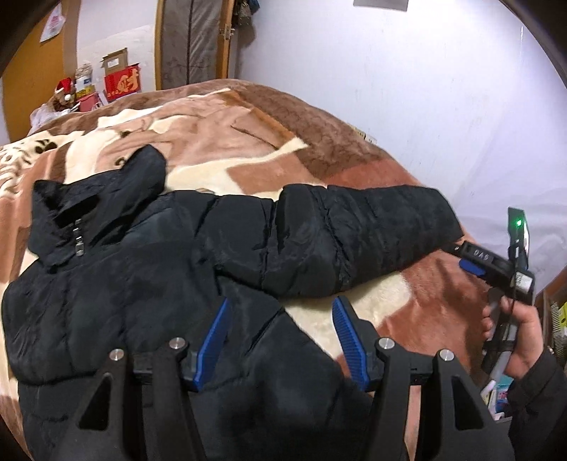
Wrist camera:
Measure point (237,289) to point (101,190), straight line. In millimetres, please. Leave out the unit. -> 266
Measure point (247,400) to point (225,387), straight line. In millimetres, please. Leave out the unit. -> 24
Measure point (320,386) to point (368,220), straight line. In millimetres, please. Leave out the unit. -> 224
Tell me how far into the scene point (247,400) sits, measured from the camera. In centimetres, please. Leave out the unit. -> 16.2
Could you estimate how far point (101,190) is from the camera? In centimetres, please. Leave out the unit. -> 24.6
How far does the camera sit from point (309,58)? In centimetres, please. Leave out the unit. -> 117.1
